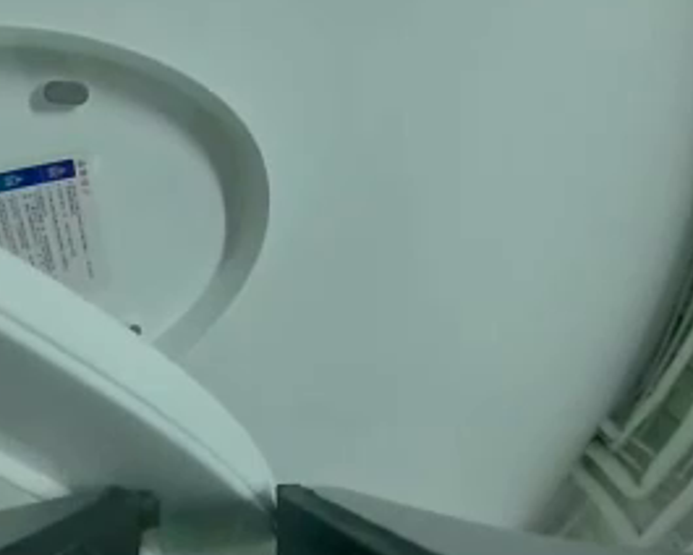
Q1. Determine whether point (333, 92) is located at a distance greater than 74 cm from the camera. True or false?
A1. false

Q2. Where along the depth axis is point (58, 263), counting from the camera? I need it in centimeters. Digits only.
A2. 31.0

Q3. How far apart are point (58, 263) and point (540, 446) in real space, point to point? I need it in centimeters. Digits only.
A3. 157.6

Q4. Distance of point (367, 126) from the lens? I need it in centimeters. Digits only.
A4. 47.6

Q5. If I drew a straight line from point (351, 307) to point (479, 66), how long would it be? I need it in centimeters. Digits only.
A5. 37.9

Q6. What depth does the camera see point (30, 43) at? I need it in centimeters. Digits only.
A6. 20.9

